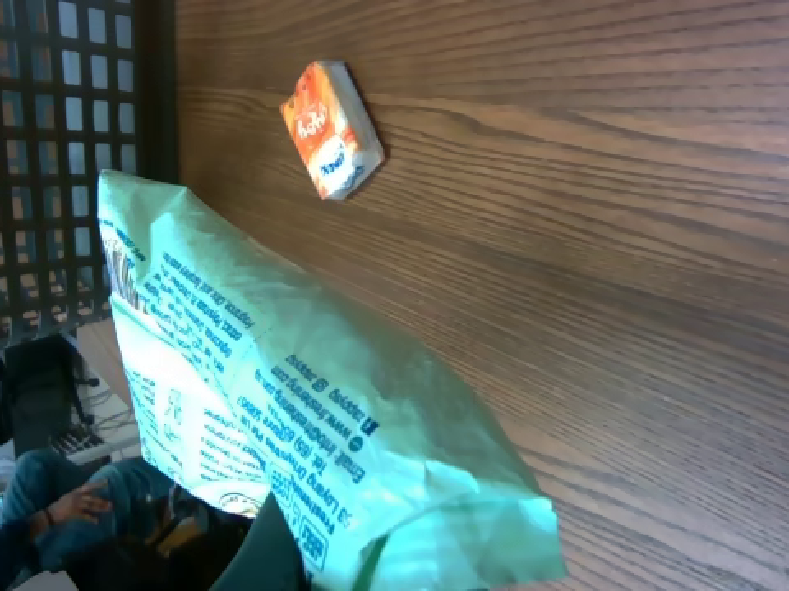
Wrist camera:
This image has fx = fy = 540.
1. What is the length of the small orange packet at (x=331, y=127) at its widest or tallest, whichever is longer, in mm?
It comes to about 84 millimeters.
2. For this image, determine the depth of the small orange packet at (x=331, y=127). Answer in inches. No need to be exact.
Estimated at 13 inches.
